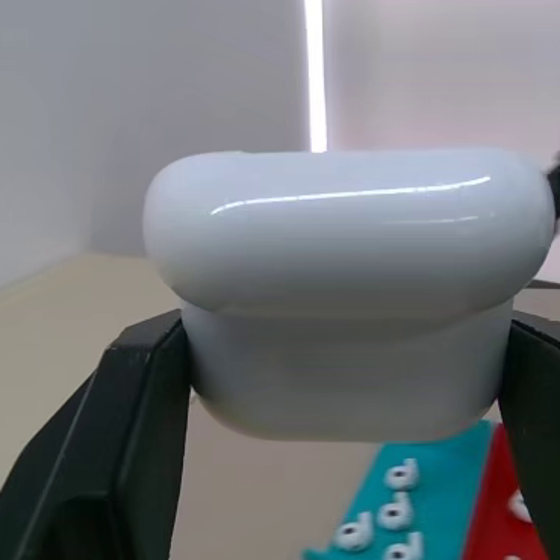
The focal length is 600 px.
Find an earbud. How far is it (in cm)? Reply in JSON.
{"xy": [353, 536], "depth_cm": 31.7}
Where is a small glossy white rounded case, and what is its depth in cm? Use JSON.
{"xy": [347, 283], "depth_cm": 7.5}
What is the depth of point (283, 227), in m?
0.074
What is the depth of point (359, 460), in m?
0.396
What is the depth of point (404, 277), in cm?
7.4
